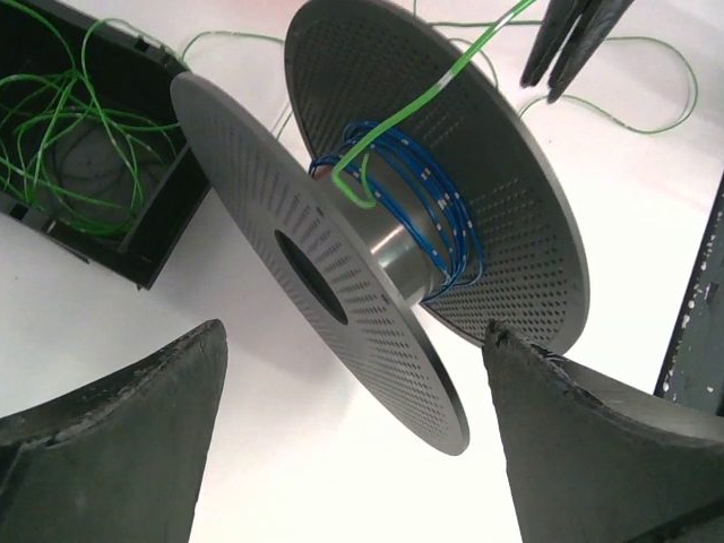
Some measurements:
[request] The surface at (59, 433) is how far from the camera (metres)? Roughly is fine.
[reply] 0.07 metres.
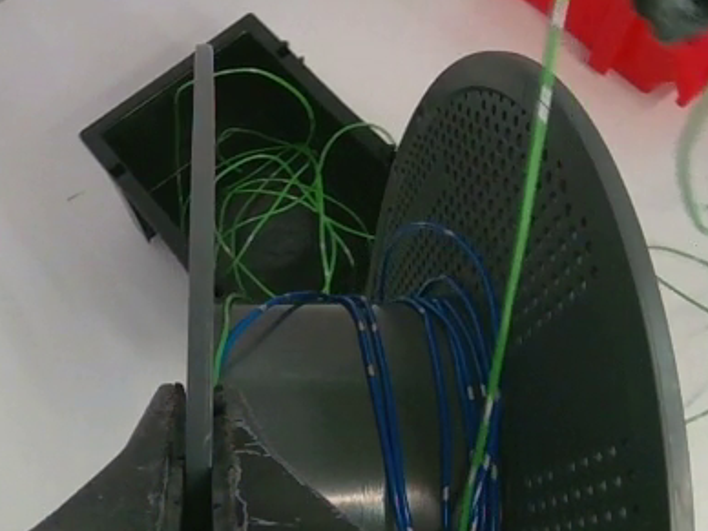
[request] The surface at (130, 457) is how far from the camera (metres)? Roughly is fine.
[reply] 0.10 metres.
